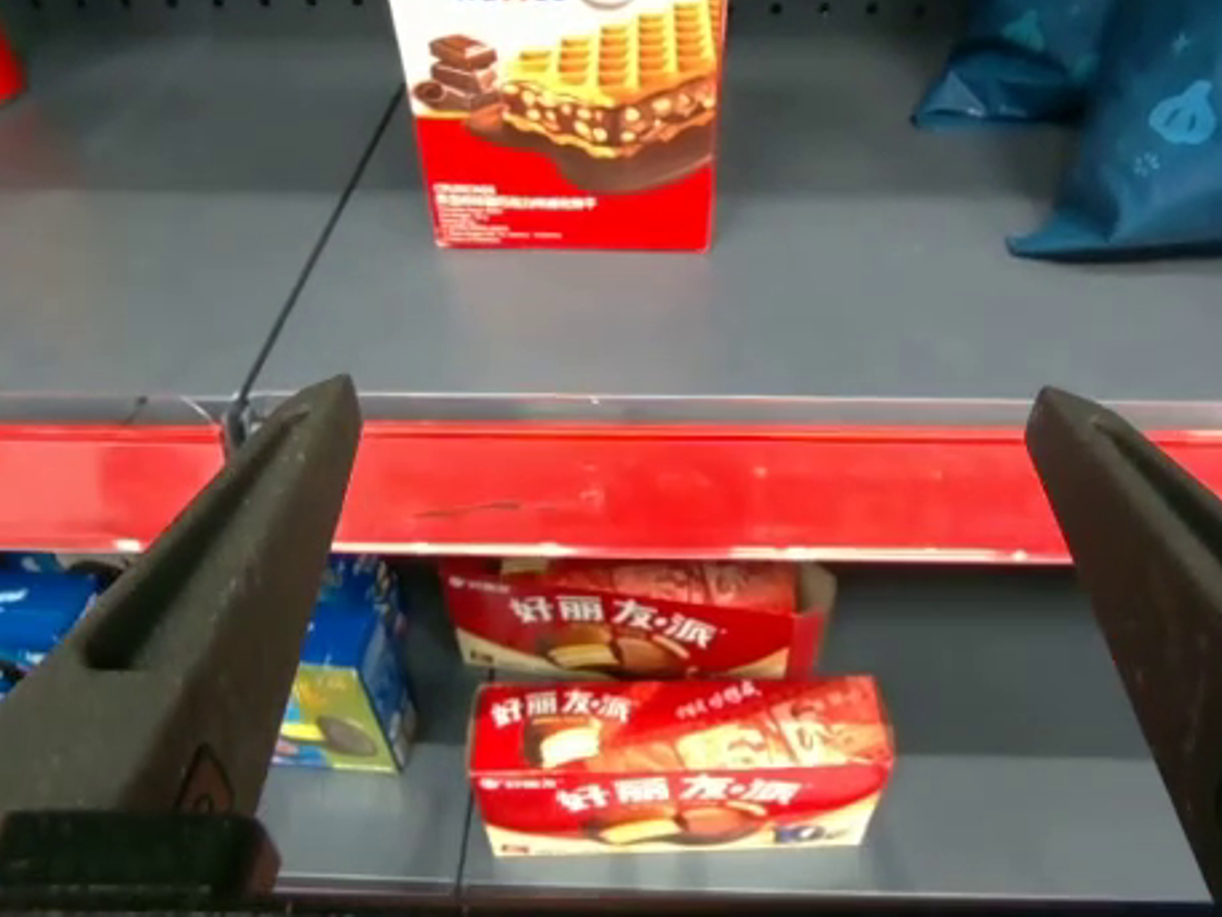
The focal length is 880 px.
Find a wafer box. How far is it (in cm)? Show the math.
Position in the image: (562, 46)
Edges: (410, 102), (717, 102)
Size in the image = 717 - 410 = 307 px
Actual size ~ 9.8 cm
Depth = focal length * actual size / size in the image = 880 * 9.8 / 307 = 28.1 cm
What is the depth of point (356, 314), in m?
0.288
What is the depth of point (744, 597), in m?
0.561
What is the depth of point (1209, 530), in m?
0.092
